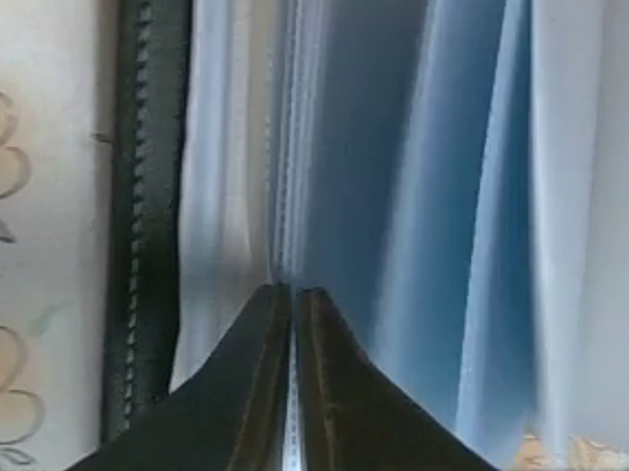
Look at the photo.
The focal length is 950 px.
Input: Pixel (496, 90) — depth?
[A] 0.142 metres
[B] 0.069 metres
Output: A
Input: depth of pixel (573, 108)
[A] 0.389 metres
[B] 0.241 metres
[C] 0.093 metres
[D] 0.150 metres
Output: D
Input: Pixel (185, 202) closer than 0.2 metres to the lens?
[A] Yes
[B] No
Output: A
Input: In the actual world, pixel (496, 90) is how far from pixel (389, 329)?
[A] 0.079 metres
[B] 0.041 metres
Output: B
